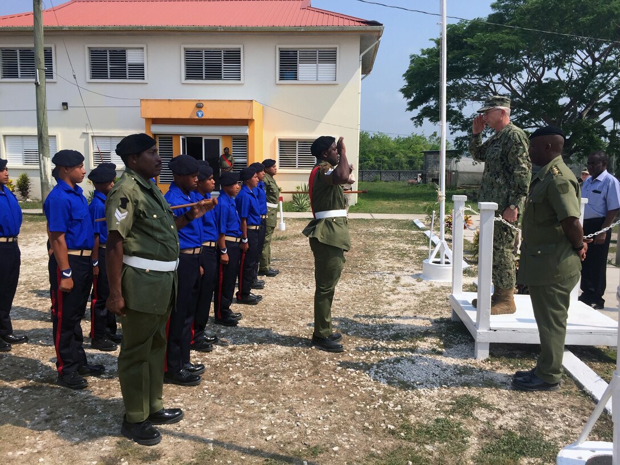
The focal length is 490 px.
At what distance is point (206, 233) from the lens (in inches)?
183

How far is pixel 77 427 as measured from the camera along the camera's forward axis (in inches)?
134

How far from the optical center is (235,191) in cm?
553

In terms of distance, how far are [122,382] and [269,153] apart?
16.0 meters

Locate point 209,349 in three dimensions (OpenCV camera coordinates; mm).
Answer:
(-986, 1154, 4828)

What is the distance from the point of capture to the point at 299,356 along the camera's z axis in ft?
15.5

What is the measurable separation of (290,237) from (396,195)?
15.0 metres

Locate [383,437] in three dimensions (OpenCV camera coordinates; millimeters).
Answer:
(498, 1382, 3305)

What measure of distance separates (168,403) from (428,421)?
6.42 ft

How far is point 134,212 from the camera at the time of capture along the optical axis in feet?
9.93

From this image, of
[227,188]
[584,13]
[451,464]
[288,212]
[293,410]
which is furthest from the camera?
[584,13]

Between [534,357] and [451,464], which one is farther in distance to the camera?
[534,357]

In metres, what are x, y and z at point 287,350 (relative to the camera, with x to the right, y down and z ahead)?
(-0.22, 1.17, 4.86)

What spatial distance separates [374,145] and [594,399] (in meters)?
57.5

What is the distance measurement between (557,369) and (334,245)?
2.12 meters

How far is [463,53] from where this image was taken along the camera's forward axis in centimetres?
2441

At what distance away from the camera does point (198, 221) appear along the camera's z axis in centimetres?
425

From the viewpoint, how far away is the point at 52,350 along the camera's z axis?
485 cm

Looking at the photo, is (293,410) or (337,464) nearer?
(337,464)

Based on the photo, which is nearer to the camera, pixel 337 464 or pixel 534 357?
pixel 337 464

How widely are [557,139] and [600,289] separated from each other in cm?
312

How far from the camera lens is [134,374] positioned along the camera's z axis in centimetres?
317

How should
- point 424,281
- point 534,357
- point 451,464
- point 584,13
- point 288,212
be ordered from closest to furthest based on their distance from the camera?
1. point 451,464
2. point 534,357
3. point 424,281
4. point 288,212
5. point 584,13
